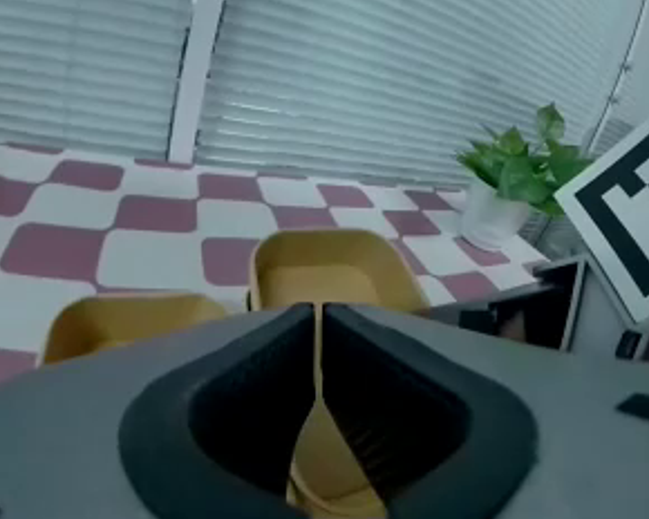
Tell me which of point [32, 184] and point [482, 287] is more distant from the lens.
point [482, 287]
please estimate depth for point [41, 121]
34.3cm
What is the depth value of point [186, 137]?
41.0cm
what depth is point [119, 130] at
39.1cm
